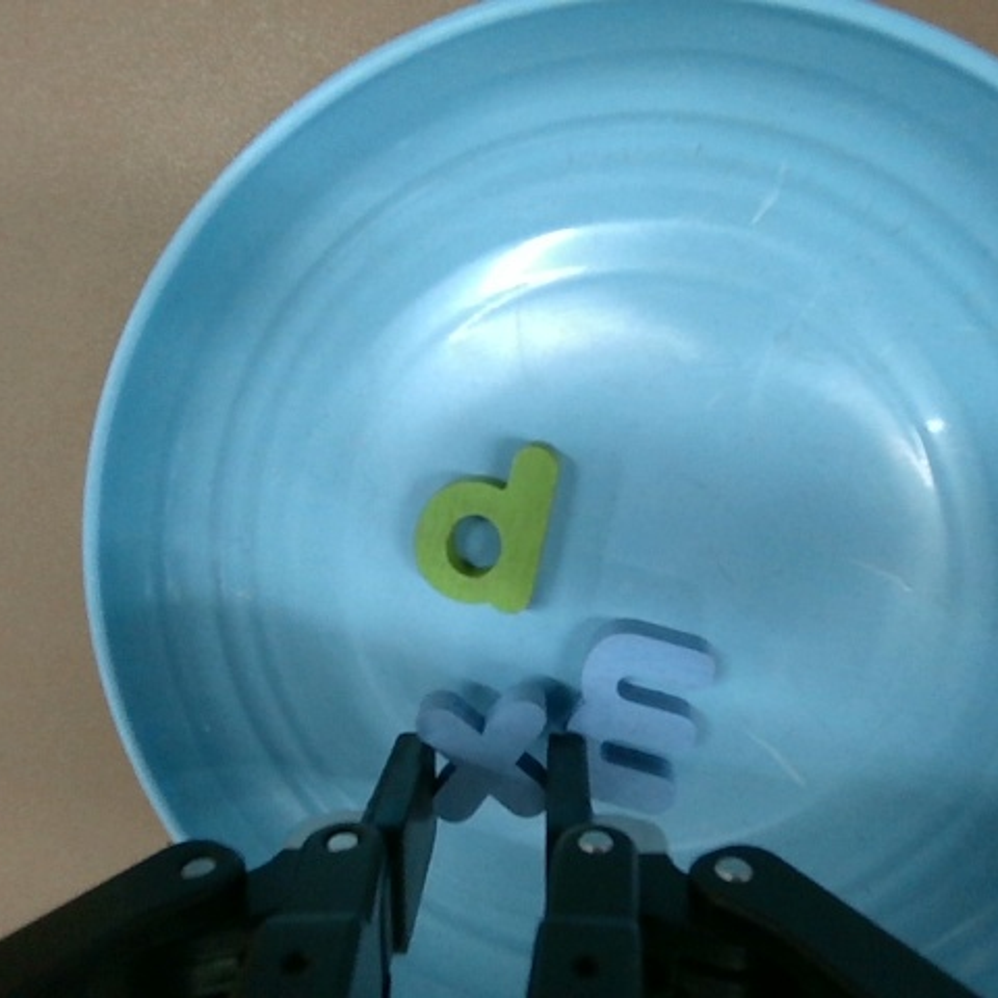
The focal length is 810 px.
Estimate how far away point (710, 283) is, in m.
0.145
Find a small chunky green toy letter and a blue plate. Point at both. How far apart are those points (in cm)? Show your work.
Small chunky green toy letter: pixel (516, 508), depth: about 15.0 cm
Blue plate: pixel (838, 317), depth: about 14.3 cm
Offset in the image plane: about 6.7 cm
Depth offset = 15.0 - 14.3 = 0.7 cm
Distance = sqrt(offset in the image plane^2 + depth offset^2) = sqrt(6.7^2 + 0.7^2) = 6.7 cm
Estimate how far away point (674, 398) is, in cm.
15.0
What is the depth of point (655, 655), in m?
0.155
